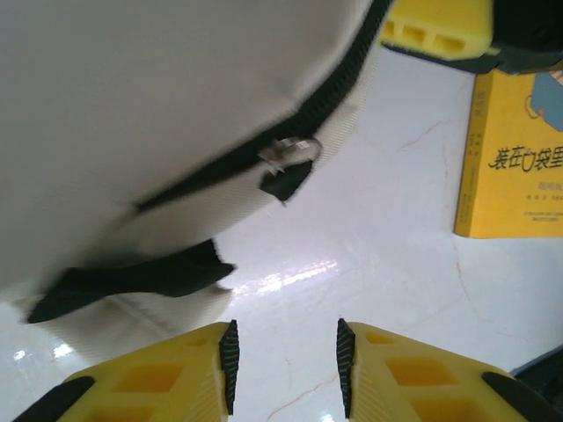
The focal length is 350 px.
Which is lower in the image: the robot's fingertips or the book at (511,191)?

The robot's fingertips

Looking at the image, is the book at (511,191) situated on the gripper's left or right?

Right

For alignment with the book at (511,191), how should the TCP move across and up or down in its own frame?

6.4 inches right and 1.1 inches down

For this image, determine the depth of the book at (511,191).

9.8 inches

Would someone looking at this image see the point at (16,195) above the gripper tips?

Yes

